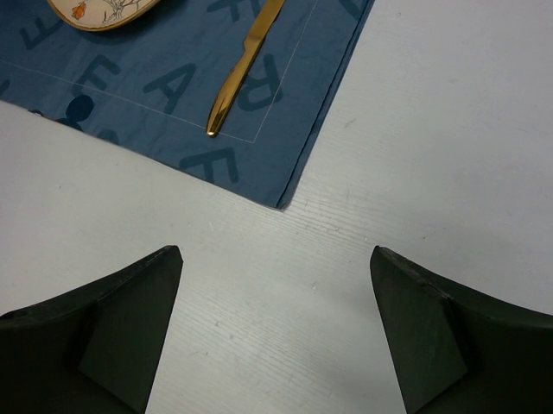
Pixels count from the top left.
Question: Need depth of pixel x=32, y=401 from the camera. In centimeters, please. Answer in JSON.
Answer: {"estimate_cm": 6.4}

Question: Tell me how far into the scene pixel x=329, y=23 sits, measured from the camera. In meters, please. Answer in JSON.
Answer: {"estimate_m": 0.329}

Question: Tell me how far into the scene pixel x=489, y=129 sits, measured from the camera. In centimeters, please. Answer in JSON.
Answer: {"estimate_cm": 28.1}

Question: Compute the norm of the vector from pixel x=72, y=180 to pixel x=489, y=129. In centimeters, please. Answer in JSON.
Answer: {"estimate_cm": 40.5}

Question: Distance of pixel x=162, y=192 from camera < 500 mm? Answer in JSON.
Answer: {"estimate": true}

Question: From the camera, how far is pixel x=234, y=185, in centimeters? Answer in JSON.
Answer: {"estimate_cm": 31.7}

